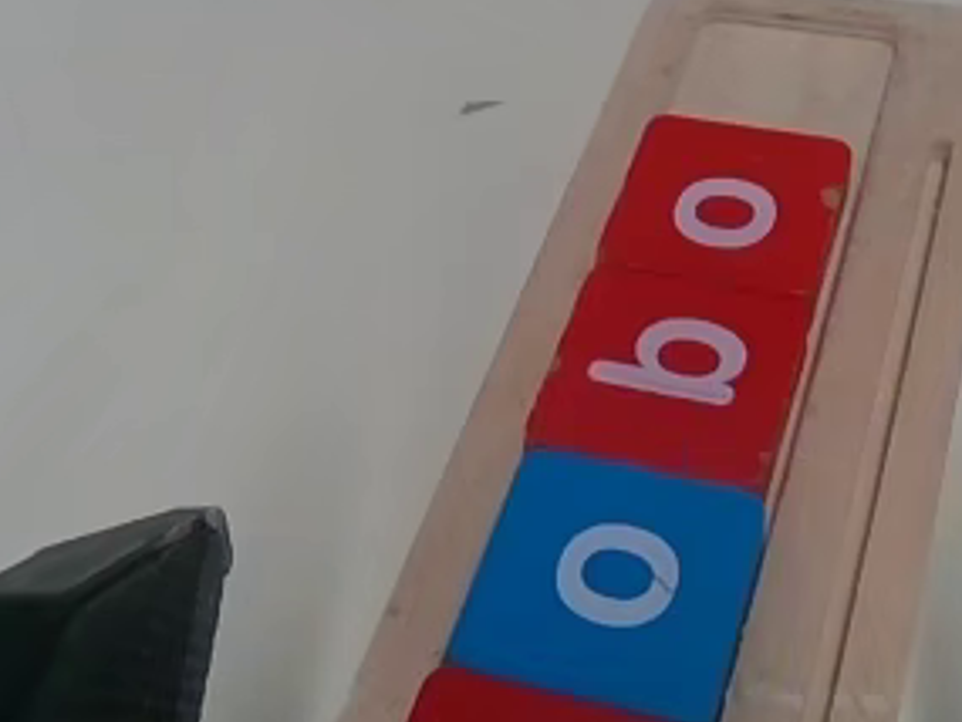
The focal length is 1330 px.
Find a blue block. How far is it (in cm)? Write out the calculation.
Pixel: (616, 578)
Edges: (487, 547), (741, 617)
Size in the image = sqrt((741 - 487)**2 + (617 - 547)**2) = 263 px
True size ~ 2.7 cm
Depth = focal length * true size / size in the image = 1330 * 2.7 / 263 = 13.7 cm
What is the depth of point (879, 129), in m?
0.180
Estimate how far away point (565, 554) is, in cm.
13.8
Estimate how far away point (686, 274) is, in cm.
16.0
